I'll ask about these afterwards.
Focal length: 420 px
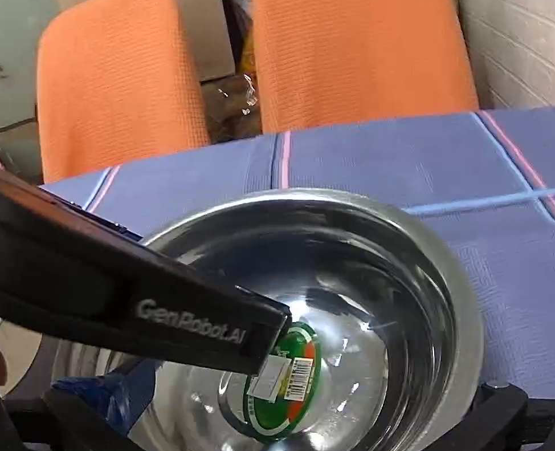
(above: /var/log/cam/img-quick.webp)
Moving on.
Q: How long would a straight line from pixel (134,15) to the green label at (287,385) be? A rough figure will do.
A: 73 centimeters.
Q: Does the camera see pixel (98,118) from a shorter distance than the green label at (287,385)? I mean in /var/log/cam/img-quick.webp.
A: No.
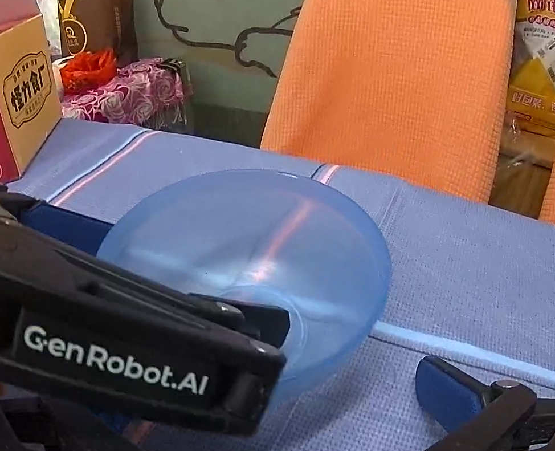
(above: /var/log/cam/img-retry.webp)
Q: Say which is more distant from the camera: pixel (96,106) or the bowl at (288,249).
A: Pixel (96,106).
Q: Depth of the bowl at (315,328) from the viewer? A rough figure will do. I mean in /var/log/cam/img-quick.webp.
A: 15 centimeters.
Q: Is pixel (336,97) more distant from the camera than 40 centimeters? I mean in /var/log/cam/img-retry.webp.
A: Yes.
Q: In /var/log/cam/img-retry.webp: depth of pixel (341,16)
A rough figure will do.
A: 64 centimeters.
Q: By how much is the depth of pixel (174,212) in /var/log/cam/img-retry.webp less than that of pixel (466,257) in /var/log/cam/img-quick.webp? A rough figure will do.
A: 3 centimeters.
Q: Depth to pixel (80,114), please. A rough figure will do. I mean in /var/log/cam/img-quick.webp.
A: 75 centimeters.
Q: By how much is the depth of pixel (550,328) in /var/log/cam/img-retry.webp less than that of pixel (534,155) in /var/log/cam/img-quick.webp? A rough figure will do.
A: 8 centimeters.
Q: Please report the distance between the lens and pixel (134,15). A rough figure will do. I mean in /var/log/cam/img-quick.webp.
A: 66 centimeters.
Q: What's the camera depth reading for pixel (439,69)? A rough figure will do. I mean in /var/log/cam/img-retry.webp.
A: 59 centimeters.
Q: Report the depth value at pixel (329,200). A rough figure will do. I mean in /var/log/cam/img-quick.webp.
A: 16 centimeters.
